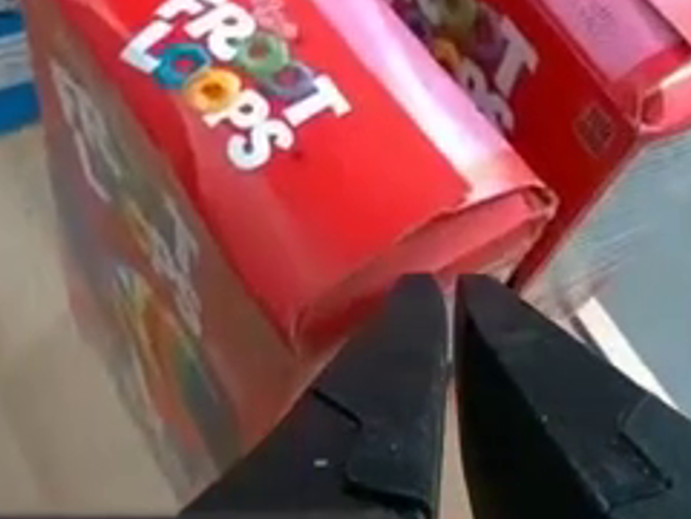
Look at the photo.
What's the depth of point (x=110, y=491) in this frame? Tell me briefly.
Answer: 212 mm or so.
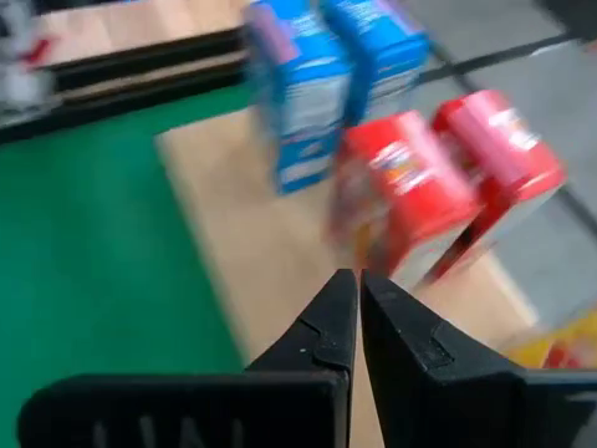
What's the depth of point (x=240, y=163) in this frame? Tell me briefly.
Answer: 348 mm or so.
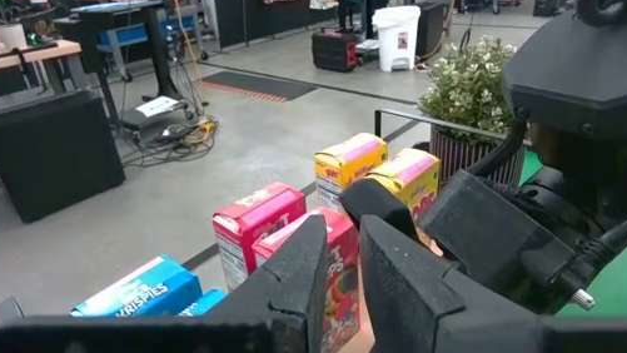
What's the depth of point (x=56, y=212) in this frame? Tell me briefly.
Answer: 2239 mm or so.
